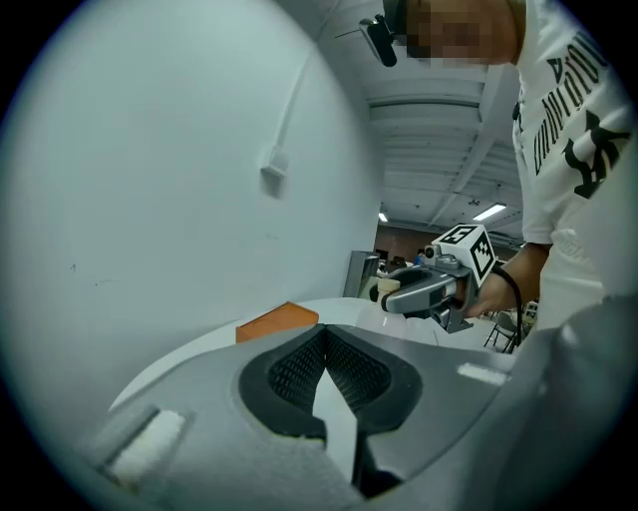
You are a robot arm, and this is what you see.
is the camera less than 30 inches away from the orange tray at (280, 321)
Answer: yes
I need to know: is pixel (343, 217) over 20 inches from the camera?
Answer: yes
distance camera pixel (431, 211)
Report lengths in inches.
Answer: Roughly 150.1 inches from the viewpoint.
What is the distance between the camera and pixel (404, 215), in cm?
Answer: About 451.2 centimetres.
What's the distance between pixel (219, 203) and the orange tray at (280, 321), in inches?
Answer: Best guess: 16.0 inches.
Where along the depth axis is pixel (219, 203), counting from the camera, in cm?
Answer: It's 37.3 centimetres away.
